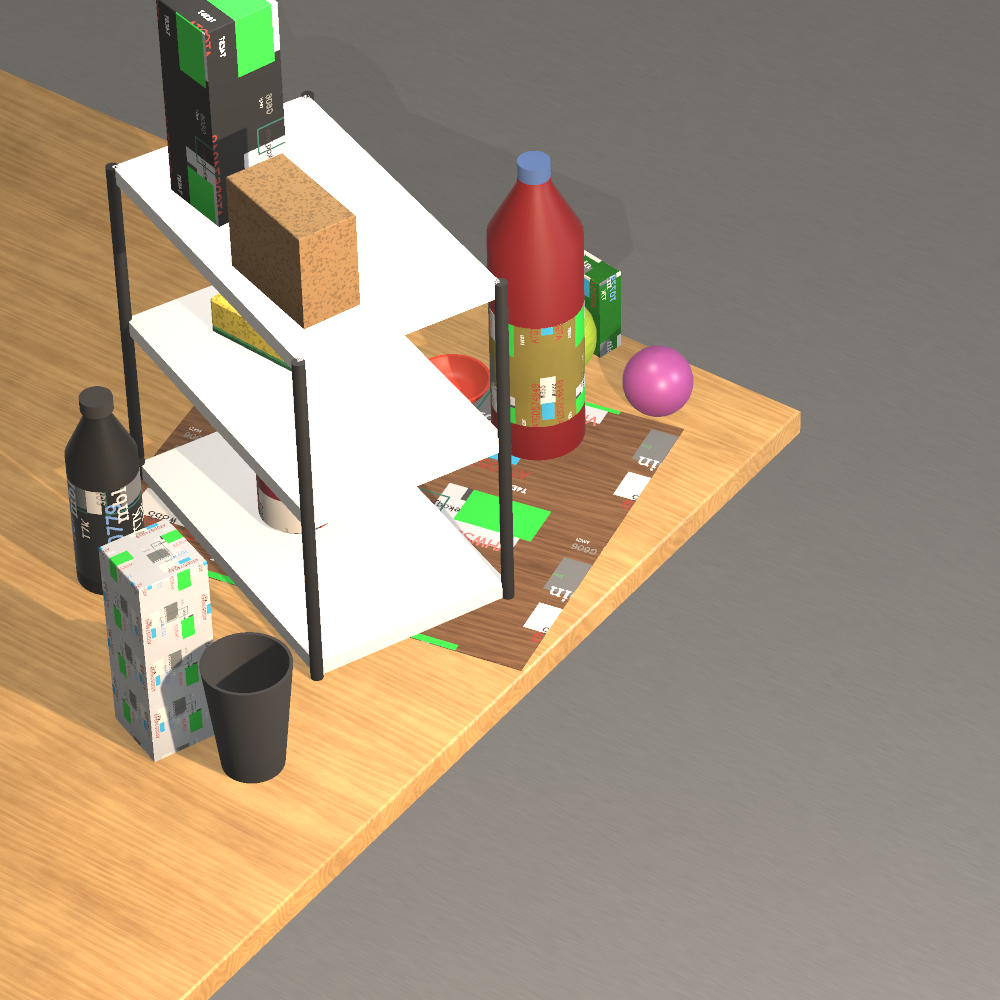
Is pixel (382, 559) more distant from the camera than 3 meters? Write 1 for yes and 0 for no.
1

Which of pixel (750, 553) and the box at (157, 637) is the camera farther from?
pixel (750, 553)

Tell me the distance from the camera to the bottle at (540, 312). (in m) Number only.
4.14

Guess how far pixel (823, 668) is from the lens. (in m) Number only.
5.09

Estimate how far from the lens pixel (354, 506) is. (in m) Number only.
3.94

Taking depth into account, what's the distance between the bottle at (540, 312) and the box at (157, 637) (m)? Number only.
0.51

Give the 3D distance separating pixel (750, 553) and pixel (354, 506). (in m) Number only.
1.37

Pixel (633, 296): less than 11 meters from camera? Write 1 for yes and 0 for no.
1

